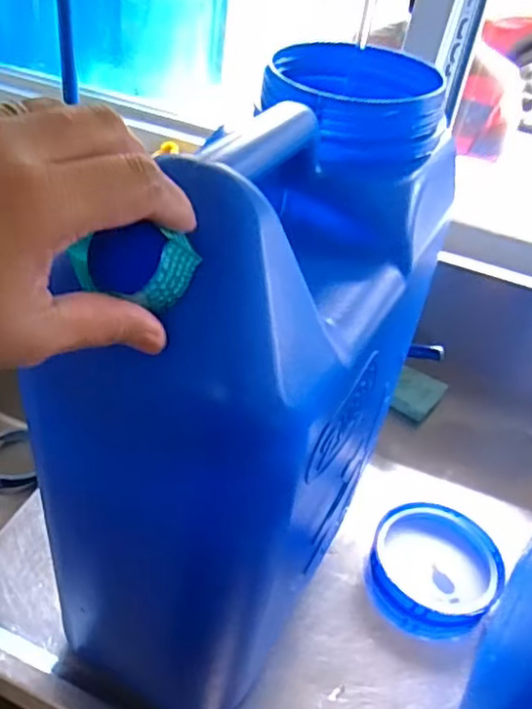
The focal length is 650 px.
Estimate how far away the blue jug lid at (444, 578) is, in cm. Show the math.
Opposite edges: (365, 570), (504, 570)
Real span: about 13.8 cm
Apparent span = 504 - 365 = 139 px
Depth = focal length * real span / apparent span = 650 * 13.8 / 139 = 64.5 cm
